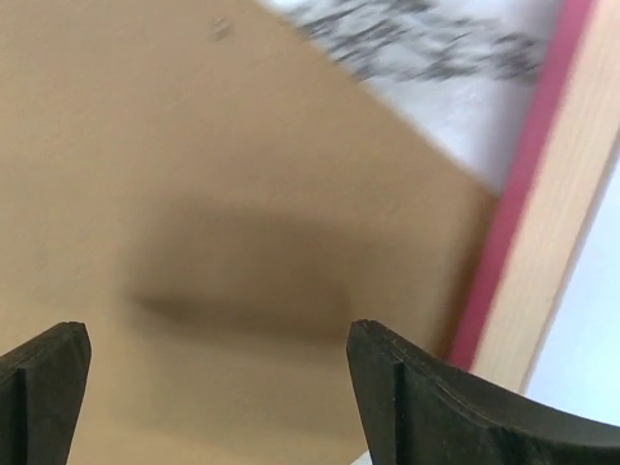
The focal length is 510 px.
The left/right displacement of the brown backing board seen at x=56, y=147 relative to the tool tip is 2.1 in to the left.
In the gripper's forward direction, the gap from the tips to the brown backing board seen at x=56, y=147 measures 2.1 in.
